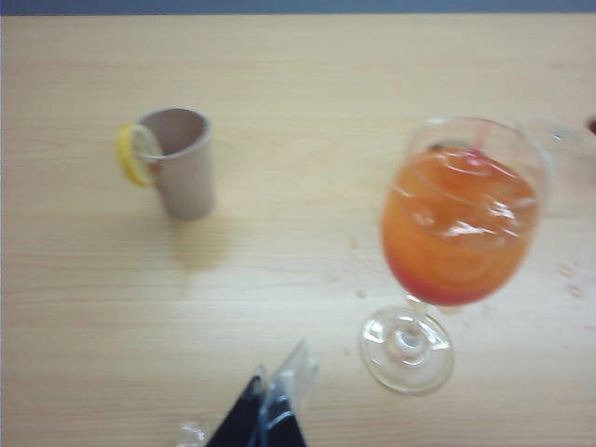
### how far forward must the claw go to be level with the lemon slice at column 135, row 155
Approx. 0.268 m.

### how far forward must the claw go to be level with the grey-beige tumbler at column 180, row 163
Approx. 0.288 m.

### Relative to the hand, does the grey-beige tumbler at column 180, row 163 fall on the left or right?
Left.

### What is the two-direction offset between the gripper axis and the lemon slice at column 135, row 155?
Left by 0.134 m and down by 0.040 m.

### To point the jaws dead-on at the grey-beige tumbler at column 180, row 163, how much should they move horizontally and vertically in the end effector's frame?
Left by 0.105 m and down by 0.055 m.

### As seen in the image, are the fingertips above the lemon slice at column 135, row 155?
No.

